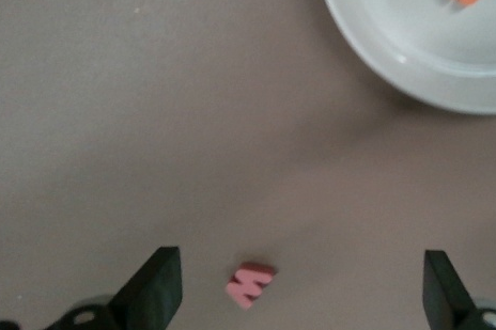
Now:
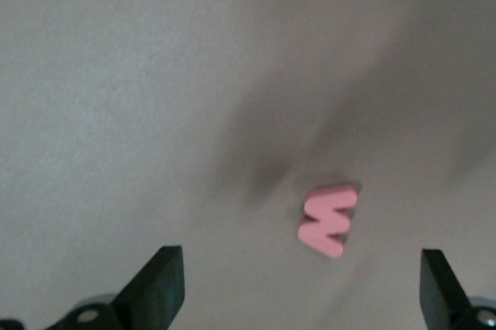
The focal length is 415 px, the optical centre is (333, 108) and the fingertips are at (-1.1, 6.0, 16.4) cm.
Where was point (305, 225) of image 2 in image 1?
[232, 283]
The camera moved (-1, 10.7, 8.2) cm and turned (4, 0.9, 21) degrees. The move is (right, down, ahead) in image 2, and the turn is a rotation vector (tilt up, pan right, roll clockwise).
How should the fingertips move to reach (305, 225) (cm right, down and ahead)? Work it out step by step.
In image 1: (232, 283)
Lens distortion: small
Corrected for the turn = (232, 283) rotated by (-4, -0.9, -21) degrees = (299, 345)
Disparity in y = 345 - 225 = 120 px
Pixels from centre = 345 - 108 = 237 px
Depth = (focal length * move down - pixels from centre * move ahead) / disparity = (415 * 10.7 - 237 * 8.2) / 120 = (4440.5 - 1943.4) / 120 = 2497.1 / 120 = 20.8 cm
Right of the camera = (x - centre x) * depth / focal length = (305 - 333) * 20.8 / 415 = -1.4 cm
Down from the camera = (y - centre y) * depth / focal length = (225 - 108) * 20.8 / 415 = 5.9 cm
Offset = (right, down, depth) - fingertips = (-1.4, 5.9, 20.8) - (-1.1, 6.0, 16.4) = (-0.3, -0.1, 4.4) cm
Between the fingers? no
